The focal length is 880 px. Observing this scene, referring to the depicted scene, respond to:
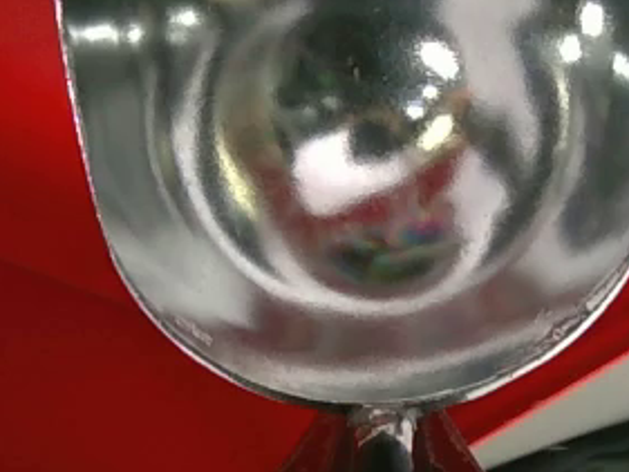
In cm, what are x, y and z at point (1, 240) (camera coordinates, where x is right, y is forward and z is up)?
(-5.9, 17.5, -0.1)

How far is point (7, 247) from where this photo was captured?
177 mm

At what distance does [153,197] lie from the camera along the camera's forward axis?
9.6cm

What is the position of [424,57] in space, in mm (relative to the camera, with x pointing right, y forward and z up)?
(11, 85, 17)

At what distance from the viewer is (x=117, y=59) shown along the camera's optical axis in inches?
3.58

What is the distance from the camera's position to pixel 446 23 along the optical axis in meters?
0.085

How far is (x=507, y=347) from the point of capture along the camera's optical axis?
0.098 meters

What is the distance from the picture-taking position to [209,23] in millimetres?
89

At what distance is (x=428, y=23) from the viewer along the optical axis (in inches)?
3.33

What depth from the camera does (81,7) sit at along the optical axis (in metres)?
0.089

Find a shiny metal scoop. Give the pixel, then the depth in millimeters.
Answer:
(374, 48), 86 millimeters
